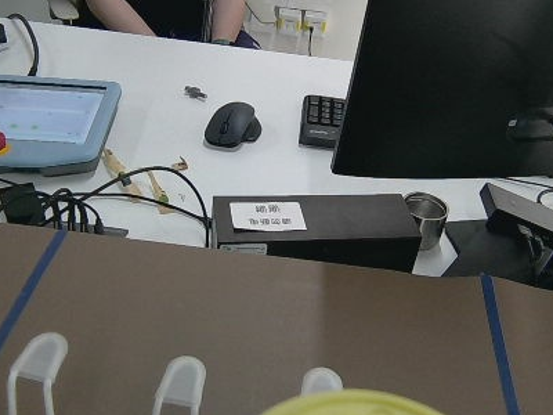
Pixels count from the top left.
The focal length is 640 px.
the surface at (43, 76) farther than the surface at (82, 352) by	54 cm
the surface at (31, 87) farther than the surface at (299, 273) by	37 cm
sensor-to-surface at (118, 278) distance	56 cm
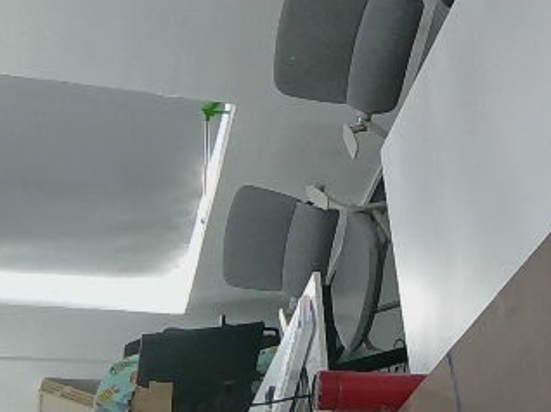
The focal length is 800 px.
the surface at (541, 231) farther than the surface at (544, 404) by	23 cm
the surface at (402, 28) farther than the surface at (408, 246) by	84 cm
sensor-to-surface at (470, 293) distance	130 cm
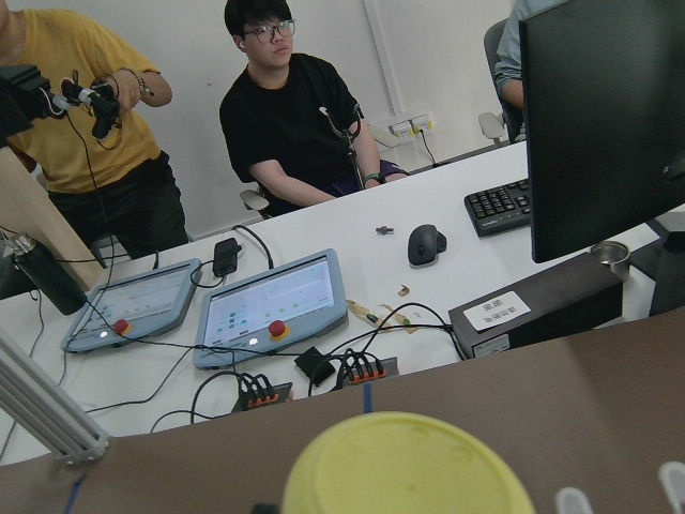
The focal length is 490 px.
the surface at (193, 40) farther than the surface at (307, 424) by	159 cm
sensor-to-surface at (474, 120) distance	245 cm
